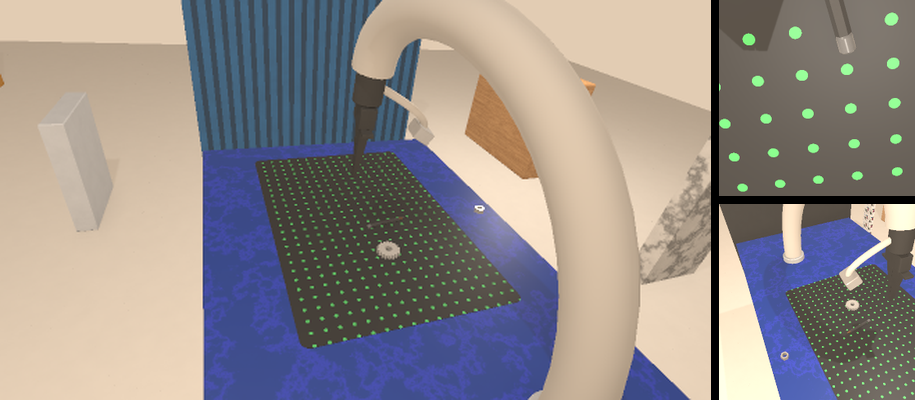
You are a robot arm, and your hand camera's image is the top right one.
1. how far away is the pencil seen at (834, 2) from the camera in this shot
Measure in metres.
I'd estimate 0.185 metres.
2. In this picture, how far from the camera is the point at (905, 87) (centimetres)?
It's 21.4 centimetres away.
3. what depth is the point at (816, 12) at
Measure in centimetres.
Roughly 19.4 centimetres.
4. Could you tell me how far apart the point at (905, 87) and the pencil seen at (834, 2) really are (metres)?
roughly 0.059 metres
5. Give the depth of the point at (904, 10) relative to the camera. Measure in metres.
Around 0.195 metres.
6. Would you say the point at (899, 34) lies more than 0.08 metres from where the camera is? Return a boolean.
true
